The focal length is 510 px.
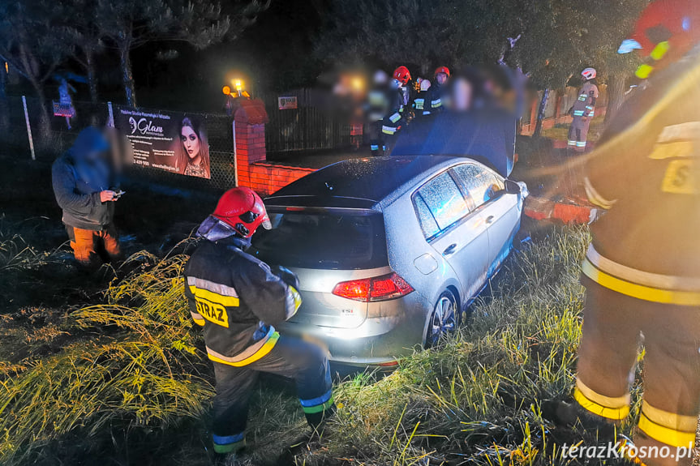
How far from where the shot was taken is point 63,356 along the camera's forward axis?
3.47 m

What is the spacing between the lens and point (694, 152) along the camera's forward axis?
6.65 ft

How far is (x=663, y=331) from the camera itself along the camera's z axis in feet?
7.23

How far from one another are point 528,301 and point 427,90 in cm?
592

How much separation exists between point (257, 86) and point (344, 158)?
35.5ft

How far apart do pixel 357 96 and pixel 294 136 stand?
11.6 feet

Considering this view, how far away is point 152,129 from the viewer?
9.86 m

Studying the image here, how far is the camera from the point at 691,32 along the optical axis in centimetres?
215

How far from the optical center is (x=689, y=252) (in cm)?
213

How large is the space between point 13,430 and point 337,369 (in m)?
2.11

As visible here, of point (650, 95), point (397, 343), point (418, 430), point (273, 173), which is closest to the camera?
point (650, 95)

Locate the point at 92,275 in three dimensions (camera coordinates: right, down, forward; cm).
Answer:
(-262, 44, 522)

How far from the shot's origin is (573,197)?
7484 millimetres

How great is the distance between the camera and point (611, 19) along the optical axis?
10133 mm

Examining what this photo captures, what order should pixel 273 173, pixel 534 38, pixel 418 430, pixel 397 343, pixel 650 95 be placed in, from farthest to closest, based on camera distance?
pixel 534 38
pixel 273 173
pixel 397 343
pixel 418 430
pixel 650 95

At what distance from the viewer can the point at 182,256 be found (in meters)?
4.80

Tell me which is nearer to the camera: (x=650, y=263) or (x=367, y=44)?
(x=650, y=263)

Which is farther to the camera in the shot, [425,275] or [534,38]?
[534,38]

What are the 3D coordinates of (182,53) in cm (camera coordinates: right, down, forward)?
(-800, -854, 2441)

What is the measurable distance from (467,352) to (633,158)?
1.74 meters

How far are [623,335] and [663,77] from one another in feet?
3.75

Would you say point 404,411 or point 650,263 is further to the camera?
point 404,411

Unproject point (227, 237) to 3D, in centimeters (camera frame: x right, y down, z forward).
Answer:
(-65, 3, 274)
